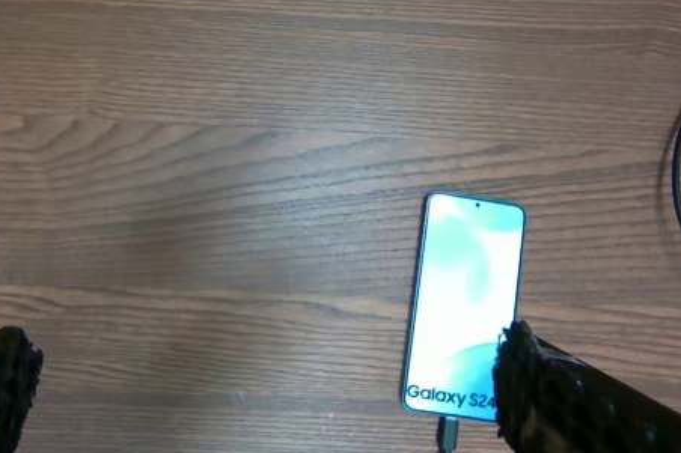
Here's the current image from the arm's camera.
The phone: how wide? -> Approximately 2.9 inches
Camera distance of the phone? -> Approximately 14.2 inches
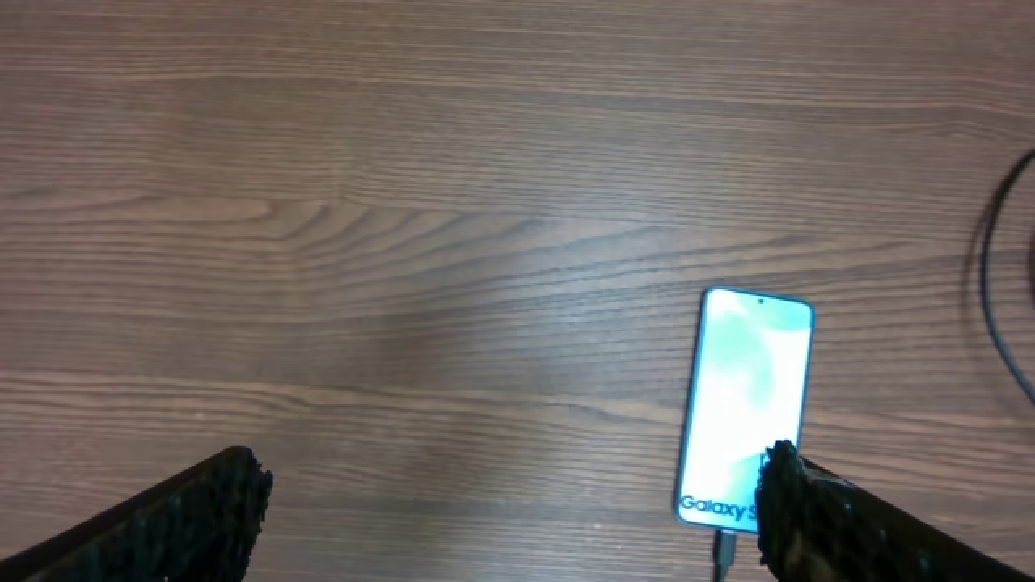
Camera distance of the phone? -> Approximately 13.8 inches
